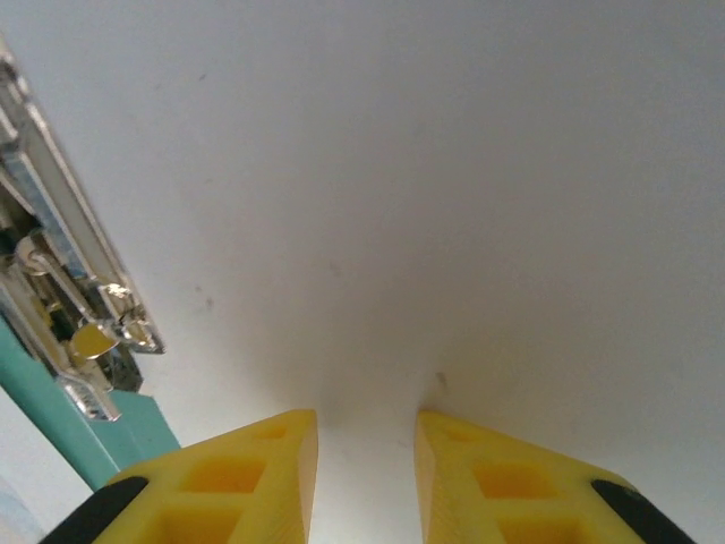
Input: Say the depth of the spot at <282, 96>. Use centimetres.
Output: 6.4 centimetres.
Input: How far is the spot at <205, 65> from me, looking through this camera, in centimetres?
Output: 6.5 centimetres.
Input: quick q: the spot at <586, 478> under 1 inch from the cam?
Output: Nope.
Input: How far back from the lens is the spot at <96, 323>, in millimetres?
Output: 100 millimetres.
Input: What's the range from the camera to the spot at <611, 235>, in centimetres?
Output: 6.2 centimetres.
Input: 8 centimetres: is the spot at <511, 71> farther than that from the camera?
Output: Nope.
